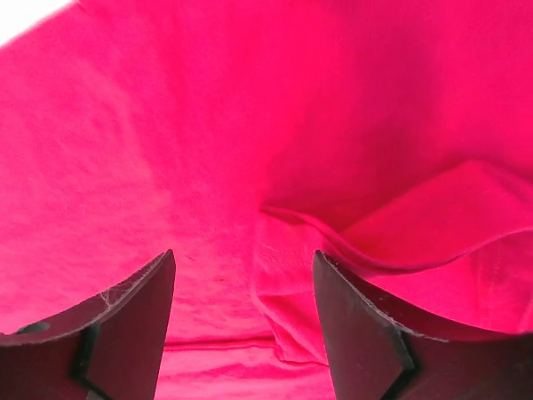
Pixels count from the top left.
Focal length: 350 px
The gap from the gripper tips to the cloth @ [245, 136] is around 59 millimetres.
